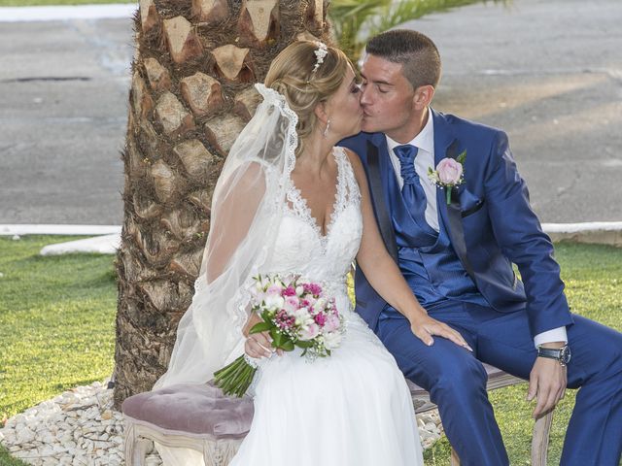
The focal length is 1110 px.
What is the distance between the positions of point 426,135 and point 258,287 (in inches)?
46.0

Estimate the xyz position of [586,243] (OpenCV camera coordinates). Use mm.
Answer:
(2032, 75, 8156)

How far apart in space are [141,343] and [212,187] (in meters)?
0.82

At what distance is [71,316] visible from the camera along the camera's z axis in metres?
7.06

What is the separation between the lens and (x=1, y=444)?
5.07 m

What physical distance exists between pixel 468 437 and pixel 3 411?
270 cm

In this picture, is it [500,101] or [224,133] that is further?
[500,101]

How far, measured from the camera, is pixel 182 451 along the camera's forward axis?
4.13m

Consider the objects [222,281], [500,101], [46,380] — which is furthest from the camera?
[500,101]

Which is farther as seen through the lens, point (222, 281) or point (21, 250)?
point (21, 250)

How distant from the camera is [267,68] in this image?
14.9 feet

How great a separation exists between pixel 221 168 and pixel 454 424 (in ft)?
4.81

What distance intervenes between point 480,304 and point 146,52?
175cm

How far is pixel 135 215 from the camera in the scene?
484 centimetres

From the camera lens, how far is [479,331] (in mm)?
4332

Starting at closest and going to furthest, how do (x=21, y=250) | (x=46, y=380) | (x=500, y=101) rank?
(x=46, y=380) → (x=21, y=250) → (x=500, y=101)

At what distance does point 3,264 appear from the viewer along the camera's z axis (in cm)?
809

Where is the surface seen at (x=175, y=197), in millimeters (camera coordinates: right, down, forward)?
(-569, -149, 4645)

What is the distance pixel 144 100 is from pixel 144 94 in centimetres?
3

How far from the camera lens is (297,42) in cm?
414

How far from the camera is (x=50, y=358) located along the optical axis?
6.33 metres

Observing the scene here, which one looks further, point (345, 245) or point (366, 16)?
point (366, 16)

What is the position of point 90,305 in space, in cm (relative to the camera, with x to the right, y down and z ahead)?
(-144, 47, 723)
